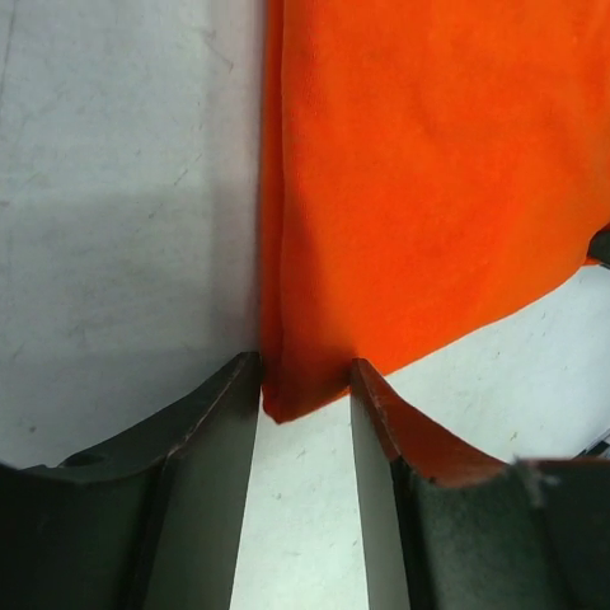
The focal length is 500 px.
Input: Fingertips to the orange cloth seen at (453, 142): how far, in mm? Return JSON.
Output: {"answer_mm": 86}
